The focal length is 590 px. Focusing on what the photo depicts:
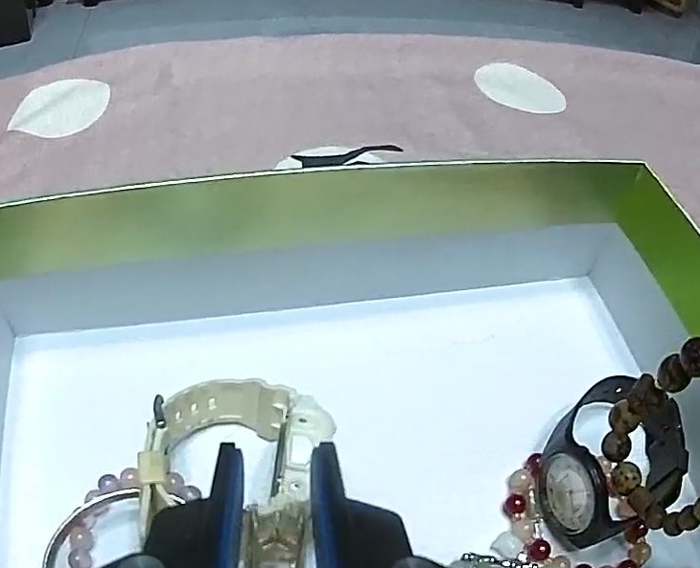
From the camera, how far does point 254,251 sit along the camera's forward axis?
215 mm

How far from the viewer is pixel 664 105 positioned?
0.44 m

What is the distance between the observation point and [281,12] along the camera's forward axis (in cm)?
150.0

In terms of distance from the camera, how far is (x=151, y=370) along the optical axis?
0.22m

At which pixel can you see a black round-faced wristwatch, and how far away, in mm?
(586,484), 176 mm

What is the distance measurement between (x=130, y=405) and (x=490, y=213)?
15.8 cm

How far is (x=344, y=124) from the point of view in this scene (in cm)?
35.0

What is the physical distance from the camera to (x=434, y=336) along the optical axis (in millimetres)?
245

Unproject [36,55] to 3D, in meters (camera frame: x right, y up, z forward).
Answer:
(-0.790, 0.609, 1.289)

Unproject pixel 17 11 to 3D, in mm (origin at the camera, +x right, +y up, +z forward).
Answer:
(-861, 749, 1274)

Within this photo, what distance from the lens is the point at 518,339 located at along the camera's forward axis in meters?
0.25

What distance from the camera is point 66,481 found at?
183 millimetres

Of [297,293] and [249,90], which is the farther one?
[249,90]

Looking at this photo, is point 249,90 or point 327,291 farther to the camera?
point 249,90

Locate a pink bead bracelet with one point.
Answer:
(121, 493)

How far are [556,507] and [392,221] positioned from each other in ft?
0.40

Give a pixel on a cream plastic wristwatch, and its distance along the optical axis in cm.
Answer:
[236, 417], 20.3 cm

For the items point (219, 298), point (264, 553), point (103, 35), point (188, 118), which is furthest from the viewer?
point (103, 35)

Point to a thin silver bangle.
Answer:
(63, 551)

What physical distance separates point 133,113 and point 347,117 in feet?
0.43

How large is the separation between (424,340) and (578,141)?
218 mm
